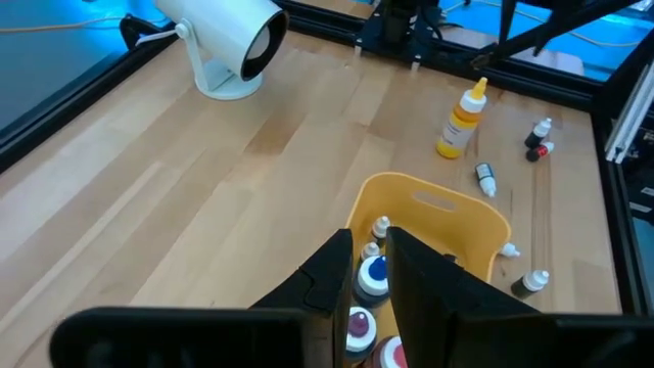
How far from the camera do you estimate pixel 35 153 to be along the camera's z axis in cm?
41.5

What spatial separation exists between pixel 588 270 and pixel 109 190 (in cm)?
56.6

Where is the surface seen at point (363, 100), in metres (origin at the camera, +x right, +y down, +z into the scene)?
(0.053, -0.138, 0.527)

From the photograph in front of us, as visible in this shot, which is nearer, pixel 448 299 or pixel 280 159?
pixel 448 299

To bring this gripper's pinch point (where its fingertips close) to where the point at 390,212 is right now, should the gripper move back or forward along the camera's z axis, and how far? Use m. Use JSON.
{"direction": "forward", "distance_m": 0.258}

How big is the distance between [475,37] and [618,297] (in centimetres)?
51.5

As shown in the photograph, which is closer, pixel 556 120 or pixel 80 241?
pixel 80 241

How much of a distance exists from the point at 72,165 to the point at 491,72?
2.124 feet

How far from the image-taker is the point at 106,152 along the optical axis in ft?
1.40

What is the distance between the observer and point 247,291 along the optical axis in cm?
33.3

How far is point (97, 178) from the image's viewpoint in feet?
1.31

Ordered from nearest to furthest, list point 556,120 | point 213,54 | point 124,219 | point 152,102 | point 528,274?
1. point 528,274
2. point 124,219
3. point 213,54
4. point 152,102
5. point 556,120

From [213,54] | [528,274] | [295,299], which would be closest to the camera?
[295,299]

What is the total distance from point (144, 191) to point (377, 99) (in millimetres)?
359

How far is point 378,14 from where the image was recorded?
0.63m

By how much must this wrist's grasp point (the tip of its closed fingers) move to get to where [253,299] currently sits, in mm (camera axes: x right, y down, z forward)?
(-86, 92, 220)

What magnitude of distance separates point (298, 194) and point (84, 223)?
0.789 feet

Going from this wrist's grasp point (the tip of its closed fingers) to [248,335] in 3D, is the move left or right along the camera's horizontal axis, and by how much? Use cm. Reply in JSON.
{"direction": "left", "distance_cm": 1.9}

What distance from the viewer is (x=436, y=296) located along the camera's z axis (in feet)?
0.21

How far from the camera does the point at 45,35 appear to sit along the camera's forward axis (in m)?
0.56

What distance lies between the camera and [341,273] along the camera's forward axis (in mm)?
71

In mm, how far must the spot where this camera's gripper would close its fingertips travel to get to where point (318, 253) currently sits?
28

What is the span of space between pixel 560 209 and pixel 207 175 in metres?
0.45

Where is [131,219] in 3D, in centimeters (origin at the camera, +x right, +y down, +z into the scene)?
(-22.5, 3.6, 37.1)

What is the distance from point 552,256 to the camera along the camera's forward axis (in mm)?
382

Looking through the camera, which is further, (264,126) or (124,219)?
(264,126)

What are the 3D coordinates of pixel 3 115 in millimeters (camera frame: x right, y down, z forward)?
(-433, -96, 435)
